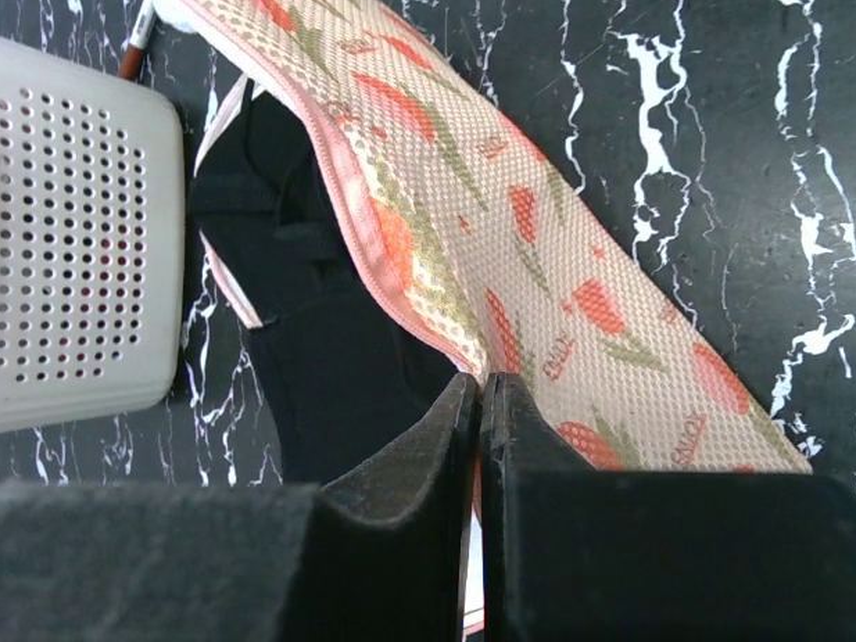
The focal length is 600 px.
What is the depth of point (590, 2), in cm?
26.8
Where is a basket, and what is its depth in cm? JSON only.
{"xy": [52, 351], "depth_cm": 35.6}
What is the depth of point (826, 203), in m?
0.219
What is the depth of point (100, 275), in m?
0.372
